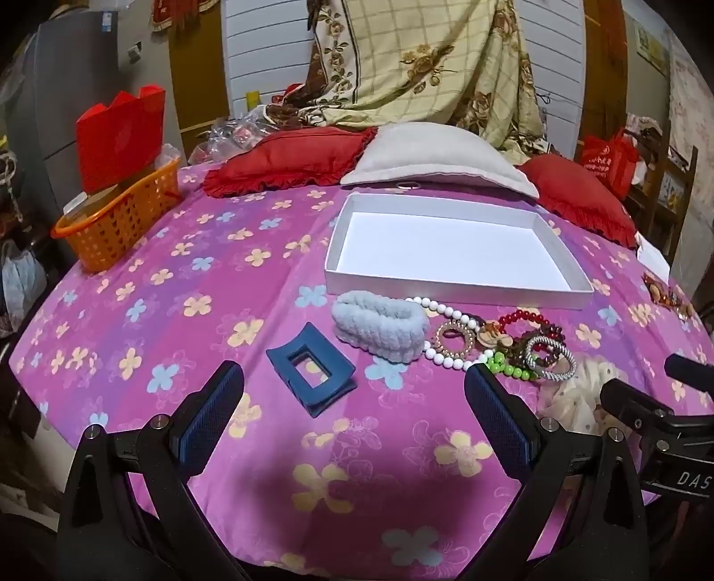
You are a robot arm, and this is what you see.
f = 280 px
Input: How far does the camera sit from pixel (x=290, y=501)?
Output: Depth: 14.9 cm.
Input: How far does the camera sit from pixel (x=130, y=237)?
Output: Depth: 39.4 cm.
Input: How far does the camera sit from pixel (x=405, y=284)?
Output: Depth: 27.6 cm.
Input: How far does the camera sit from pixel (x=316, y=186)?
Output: Depth: 55.2 cm.
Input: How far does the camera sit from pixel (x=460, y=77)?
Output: Depth: 70.7 cm.
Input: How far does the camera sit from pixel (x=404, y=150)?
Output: Depth: 50.8 cm.
